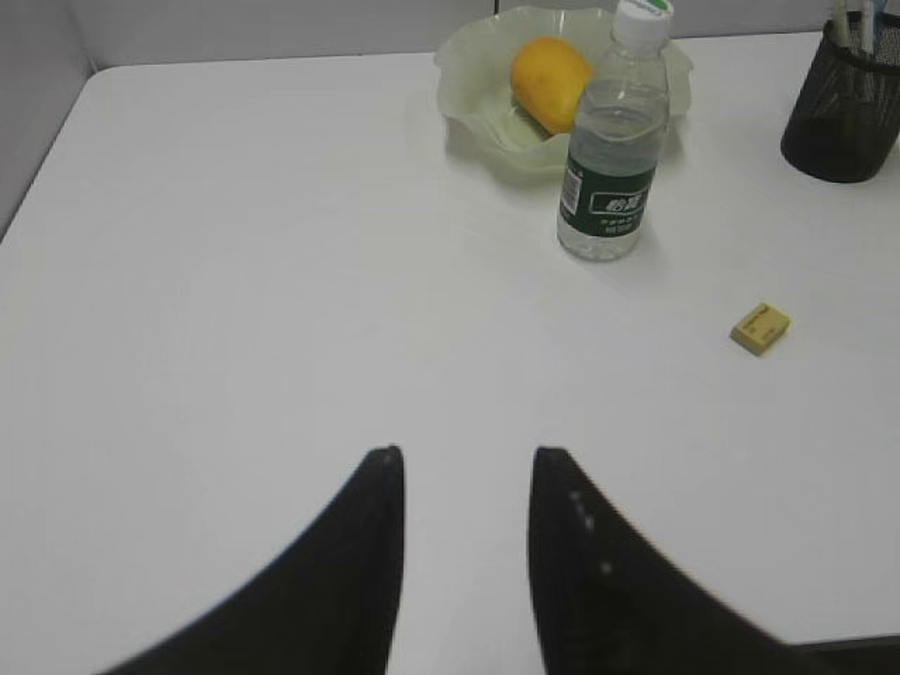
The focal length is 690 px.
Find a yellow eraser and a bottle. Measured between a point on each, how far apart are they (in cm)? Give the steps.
Yellow eraser: pixel (764, 324), depth ≈ 43.8 cm
Bottle: pixel (620, 130), depth ≈ 41.6 cm
Gap in the image plane ≈ 15.1 cm
Depth gap = 43.8 − 41.6 = 2.2 cm
Straight-line distance = √(gap in the image plane² + depth gap²) = √(15.1² + 2.2²) = 15.3 cm
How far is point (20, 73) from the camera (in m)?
0.54
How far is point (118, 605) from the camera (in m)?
0.34
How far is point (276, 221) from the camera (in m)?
0.52
